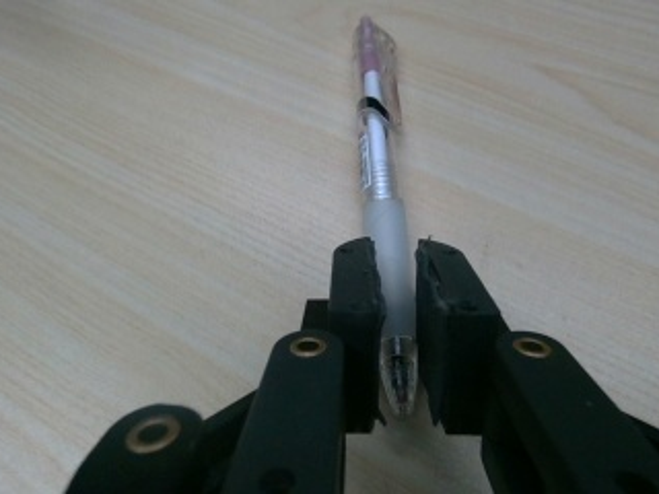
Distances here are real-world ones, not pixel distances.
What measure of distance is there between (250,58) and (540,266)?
131mm

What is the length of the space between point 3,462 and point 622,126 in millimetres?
200

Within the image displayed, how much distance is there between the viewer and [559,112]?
5.96 inches

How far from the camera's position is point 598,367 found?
0.106 metres

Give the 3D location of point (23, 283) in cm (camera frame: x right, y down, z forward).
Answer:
(-8.4, 1.0, 12.8)

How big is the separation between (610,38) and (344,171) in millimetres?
127

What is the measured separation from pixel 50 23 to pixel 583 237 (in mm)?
223

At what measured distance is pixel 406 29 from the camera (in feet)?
0.591

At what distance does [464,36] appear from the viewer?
177 millimetres

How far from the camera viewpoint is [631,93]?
154mm

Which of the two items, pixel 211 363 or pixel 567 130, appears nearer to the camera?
pixel 211 363

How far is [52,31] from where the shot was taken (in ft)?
0.629

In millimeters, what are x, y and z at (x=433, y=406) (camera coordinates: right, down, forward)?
(18, 28, 78)

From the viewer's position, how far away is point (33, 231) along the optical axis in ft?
0.450

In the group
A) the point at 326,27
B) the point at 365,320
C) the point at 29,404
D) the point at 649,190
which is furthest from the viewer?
the point at 326,27

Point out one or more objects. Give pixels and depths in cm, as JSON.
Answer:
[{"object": "pen", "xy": [379, 155], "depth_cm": 12.7}]

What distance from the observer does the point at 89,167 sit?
0.149 m
